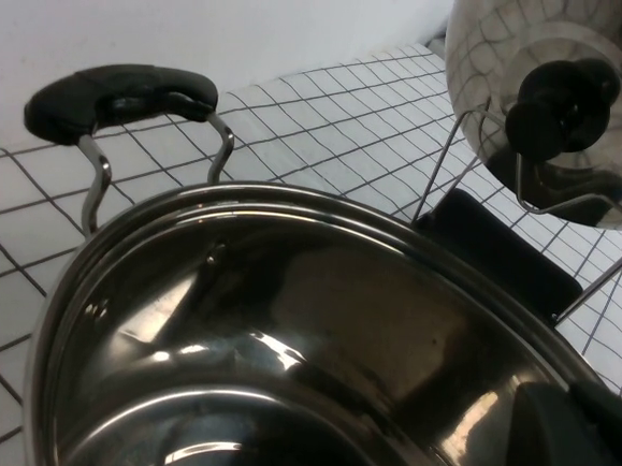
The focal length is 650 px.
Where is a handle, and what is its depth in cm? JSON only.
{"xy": [93, 99], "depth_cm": 21.4}
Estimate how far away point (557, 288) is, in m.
0.612
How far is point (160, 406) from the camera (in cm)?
29.5
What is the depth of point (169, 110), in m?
0.241
